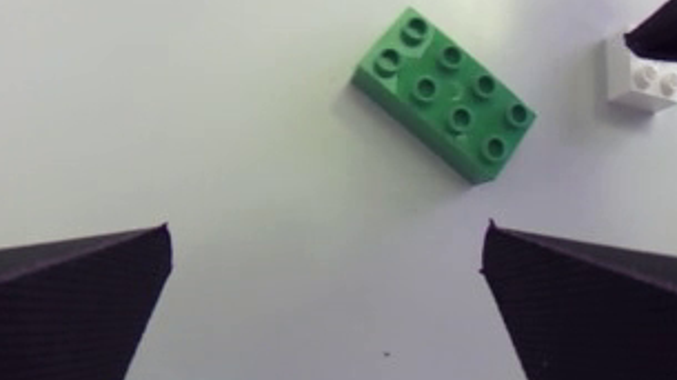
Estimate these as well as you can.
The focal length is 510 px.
- Quick one: depth of the spot at (500, 112)?
- approximately 17.3 centimetres
- Say the depth of the spot at (16, 163).
- approximately 16.8 centimetres
- What is the distance between the camera and the spot at (447, 374)?
- approximately 18.2 centimetres
- 7.8 centimetres: is the spot at (258, 185) farther than that from the camera? Return a boolean.
- true
- Can you estimate how far the spot at (447, 374) is from the spot at (358, 296)?
- approximately 4.7 centimetres
